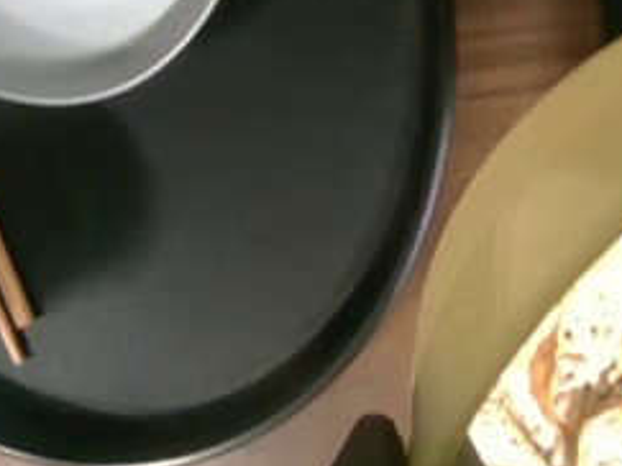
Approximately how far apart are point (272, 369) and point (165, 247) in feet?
0.213

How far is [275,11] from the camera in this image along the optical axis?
0.951 ft

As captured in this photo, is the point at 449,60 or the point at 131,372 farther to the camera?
the point at 131,372

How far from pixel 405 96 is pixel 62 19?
14.0 centimetres

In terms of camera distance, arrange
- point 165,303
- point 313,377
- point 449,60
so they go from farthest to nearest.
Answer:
point 165,303
point 313,377
point 449,60

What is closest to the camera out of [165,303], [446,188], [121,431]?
[446,188]

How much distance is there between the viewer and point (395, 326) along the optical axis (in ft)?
1.029

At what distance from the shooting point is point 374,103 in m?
0.285

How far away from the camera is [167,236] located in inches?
13.41

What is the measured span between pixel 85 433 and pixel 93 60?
164mm

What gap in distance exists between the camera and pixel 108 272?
0.359 meters

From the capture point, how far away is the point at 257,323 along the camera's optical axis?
13.24 inches

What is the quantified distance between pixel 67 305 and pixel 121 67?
116 millimetres

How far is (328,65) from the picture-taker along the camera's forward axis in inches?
11.34

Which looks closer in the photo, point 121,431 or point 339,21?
point 339,21

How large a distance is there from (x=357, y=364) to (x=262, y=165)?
8.5 cm

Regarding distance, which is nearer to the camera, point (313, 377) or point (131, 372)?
point (313, 377)

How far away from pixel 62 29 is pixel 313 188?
117 millimetres

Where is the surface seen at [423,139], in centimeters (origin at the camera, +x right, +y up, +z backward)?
(3.8, 3.2, -27.7)

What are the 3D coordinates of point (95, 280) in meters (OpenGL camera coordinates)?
(-0.088, -0.019, -0.364)

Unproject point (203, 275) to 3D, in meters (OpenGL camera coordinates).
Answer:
(-0.041, -0.016, -0.339)

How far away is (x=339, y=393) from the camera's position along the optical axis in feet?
1.096

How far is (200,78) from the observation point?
311 mm
